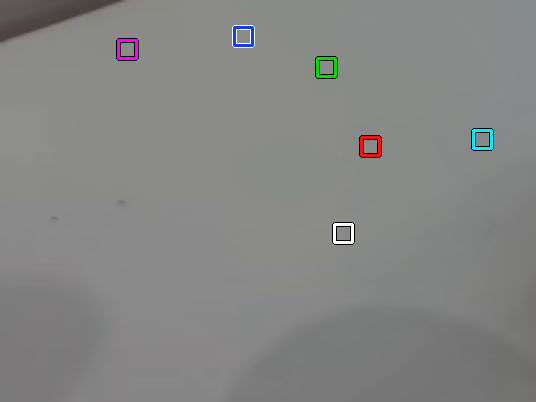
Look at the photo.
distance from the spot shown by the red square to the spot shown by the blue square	67 millimetres
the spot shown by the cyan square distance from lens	396 millimetres
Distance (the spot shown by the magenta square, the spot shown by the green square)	78 millimetres
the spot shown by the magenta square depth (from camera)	383 millimetres
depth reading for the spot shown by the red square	382 millimetres
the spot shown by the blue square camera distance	398 millimetres
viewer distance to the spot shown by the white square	360 millimetres
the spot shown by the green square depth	398 millimetres
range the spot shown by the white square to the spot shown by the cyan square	75 millimetres
